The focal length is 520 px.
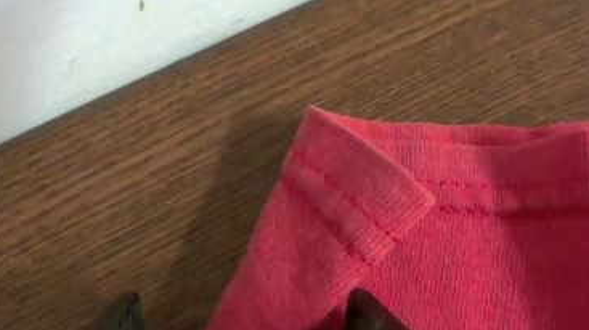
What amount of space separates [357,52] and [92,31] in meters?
0.06

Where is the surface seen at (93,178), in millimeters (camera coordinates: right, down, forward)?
(-47, 3, 118)

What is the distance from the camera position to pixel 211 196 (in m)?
0.12

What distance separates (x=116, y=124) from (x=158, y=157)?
15 mm

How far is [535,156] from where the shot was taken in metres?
0.11

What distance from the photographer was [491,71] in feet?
0.40

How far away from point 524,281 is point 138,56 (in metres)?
0.10

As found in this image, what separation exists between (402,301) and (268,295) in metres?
0.03

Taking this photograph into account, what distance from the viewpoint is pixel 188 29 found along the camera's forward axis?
124 mm

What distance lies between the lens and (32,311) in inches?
4.21

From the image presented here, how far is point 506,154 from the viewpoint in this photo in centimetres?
11.3

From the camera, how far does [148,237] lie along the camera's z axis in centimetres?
11.2

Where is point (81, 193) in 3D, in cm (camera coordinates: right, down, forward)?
(-4.9, 0.7, 11.7)

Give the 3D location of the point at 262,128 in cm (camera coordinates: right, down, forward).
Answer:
(-0.8, -0.8, 12.1)

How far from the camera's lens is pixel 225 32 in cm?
13.1

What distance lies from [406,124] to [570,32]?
1.82 inches

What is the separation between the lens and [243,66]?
0.418 feet

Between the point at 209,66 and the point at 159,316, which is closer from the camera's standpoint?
the point at 159,316

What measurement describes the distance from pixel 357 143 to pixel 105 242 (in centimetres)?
5.8

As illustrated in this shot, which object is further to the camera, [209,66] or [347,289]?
[209,66]

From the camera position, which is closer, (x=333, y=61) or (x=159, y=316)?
(x=159, y=316)
